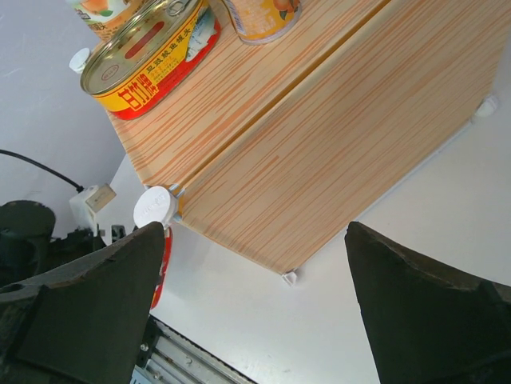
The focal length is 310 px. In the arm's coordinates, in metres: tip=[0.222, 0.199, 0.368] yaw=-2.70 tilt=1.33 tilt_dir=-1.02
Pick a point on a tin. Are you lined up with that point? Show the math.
Tin: pixel (165, 40)
Spot straight below the gripper: (360, 294)
Error right in the image ≈ -0.093 m
Error up in the image ≈ 0.187 m
Image right, in the arm's axes = (cos(yaw), sin(yaw)) = (cos(-2.70), sin(-2.70)) = (-0.904, -0.427)
Image up, in the arm's axes = (-sin(yaw), cos(yaw)) = (0.427, -0.904)
Move = error right · image right + error up · image up = -0.093 · (-0.904, -0.427) + 0.187 · (0.427, -0.904) = (0.164, -0.129) m
Target = tip + move = (0.222, 0.199) + (0.164, -0.129) = (0.386, 0.070) m
Length of the move = √(0.164² + (-0.129)²) = 0.209 m
Lined up (within 0.02 m)? 0.209 ≥ 0.02, so no
